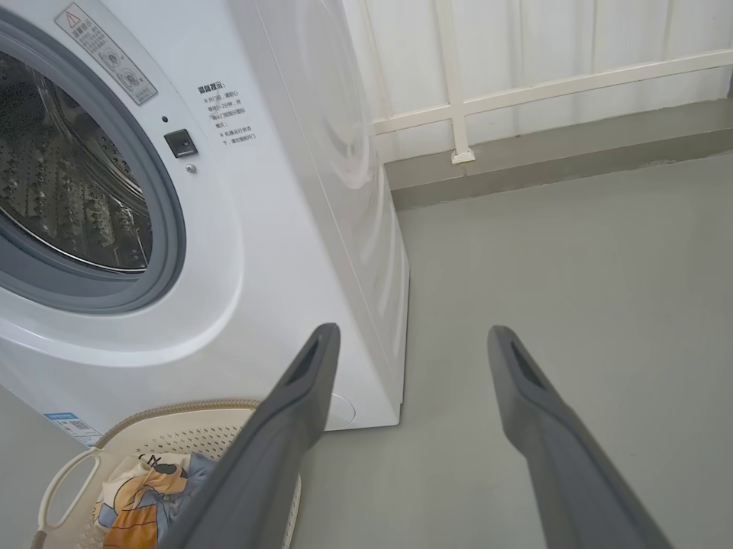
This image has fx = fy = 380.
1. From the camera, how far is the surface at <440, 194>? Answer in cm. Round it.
Maybe 106 centimetres.
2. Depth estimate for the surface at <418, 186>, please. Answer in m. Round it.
About 1.06 metres from the camera.
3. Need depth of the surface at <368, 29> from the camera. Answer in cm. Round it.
That's 94 centimetres.
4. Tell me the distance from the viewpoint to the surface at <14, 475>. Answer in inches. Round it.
The depth is 28 inches.
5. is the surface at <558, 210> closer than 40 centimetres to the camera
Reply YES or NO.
NO
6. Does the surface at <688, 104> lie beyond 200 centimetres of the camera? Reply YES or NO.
NO
